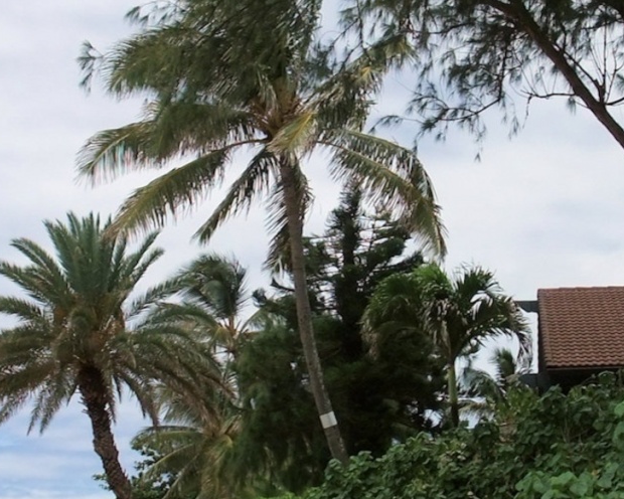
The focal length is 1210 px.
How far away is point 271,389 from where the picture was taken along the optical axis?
25885 millimetres

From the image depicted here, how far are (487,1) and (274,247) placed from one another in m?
13.0

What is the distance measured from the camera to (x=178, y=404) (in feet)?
104

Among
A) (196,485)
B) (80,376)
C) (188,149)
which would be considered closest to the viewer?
(188,149)

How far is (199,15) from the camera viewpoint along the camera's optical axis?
1018 centimetres

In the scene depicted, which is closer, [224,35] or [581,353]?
[224,35]

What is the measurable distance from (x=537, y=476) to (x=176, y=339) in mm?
17493

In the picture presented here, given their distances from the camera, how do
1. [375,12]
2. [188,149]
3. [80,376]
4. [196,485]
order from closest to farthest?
[375,12] → [188,149] → [80,376] → [196,485]

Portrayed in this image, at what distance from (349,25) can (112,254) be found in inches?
553

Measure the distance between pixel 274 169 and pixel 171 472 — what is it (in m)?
17.3

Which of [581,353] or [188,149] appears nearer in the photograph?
[188,149]

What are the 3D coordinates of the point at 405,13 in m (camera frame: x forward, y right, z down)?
(10.02, 0.76, -1.93)

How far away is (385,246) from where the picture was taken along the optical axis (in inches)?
1065

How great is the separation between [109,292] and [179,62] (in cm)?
1361

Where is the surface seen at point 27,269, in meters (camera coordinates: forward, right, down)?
(23.22, -5.53, 0.38)

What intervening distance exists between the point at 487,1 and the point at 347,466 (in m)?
4.22

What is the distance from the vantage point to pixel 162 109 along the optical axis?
10.7m

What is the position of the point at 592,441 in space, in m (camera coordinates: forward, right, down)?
(8.46, 1.95, 1.34)

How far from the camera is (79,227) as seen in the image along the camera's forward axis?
23904 millimetres

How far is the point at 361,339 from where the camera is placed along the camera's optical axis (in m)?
26.2

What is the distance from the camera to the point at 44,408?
24037 millimetres

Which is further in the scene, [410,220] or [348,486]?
[410,220]

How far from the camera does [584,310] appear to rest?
2699 centimetres
